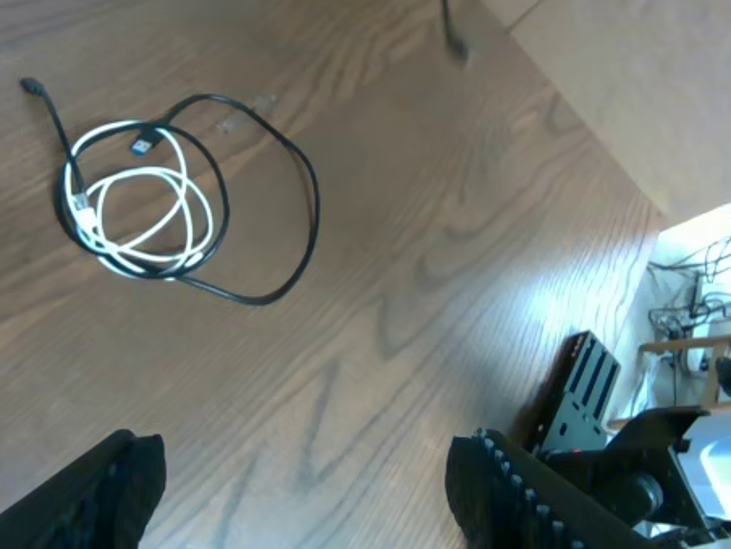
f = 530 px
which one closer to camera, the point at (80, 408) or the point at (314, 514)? The point at (80, 408).
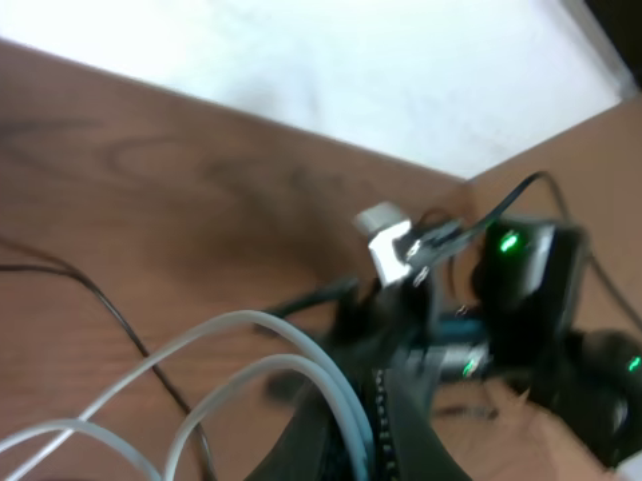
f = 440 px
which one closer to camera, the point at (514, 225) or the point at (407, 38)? The point at (514, 225).
